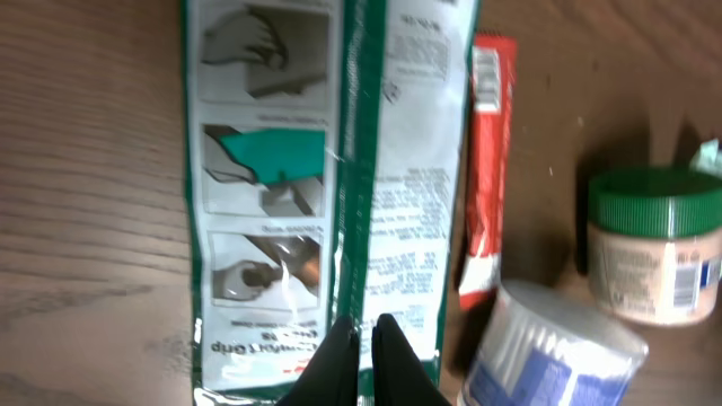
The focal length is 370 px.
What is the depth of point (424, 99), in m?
0.178
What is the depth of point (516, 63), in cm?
20.7
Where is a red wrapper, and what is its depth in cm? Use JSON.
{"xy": [494, 49], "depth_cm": 19.5}
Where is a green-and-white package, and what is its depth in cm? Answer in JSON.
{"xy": [327, 79], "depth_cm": 15.6}
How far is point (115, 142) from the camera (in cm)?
15.3
